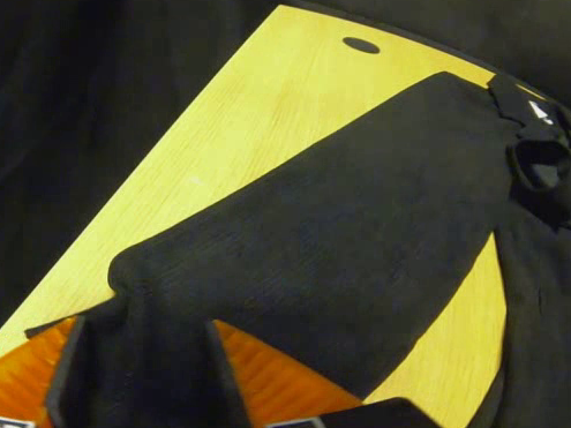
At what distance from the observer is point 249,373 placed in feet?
0.328

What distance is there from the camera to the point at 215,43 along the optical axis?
0.751 m

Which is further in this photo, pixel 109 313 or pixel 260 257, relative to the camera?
pixel 260 257

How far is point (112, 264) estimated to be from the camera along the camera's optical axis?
14.4 centimetres

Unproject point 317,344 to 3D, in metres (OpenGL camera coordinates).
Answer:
(0.017, -0.060, -0.145)

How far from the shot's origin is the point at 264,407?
83 millimetres

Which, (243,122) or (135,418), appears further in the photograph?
(243,122)

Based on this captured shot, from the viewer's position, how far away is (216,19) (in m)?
0.701

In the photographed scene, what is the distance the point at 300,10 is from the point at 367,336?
21.96 inches

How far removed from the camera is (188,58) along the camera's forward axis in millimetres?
760

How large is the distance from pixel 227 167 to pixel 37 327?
0.142m

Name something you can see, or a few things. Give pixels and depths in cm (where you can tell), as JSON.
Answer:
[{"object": "white tag", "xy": [540, 111]}, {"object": "yellow wooden worktop", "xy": [245, 119], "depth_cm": 25.1}, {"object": "black sleeve", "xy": [325, 257], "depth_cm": 17.5}]

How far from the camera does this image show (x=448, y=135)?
288 millimetres

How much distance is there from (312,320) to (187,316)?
0.052 m

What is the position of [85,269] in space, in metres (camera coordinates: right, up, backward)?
(-0.086, -0.030, -0.142)

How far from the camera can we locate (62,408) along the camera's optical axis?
0.229 ft

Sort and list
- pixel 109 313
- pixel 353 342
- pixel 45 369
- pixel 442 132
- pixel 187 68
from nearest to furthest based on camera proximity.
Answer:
pixel 45 369 → pixel 109 313 → pixel 353 342 → pixel 442 132 → pixel 187 68

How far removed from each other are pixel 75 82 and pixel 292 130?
375mm
